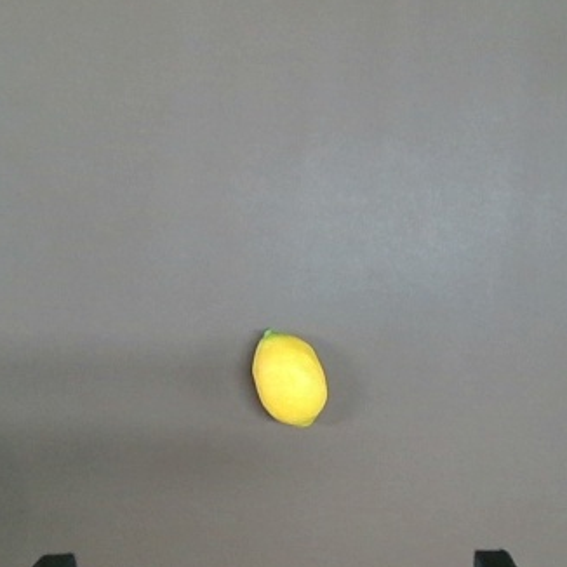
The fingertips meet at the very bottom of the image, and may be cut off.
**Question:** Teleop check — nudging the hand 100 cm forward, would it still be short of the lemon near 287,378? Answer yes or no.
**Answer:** No.

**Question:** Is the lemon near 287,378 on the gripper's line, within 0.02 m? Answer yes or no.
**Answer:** No.

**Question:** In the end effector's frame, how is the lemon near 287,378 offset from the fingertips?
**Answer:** 1.5 cm left, 4.1 cm down, 41.0 cm forward.

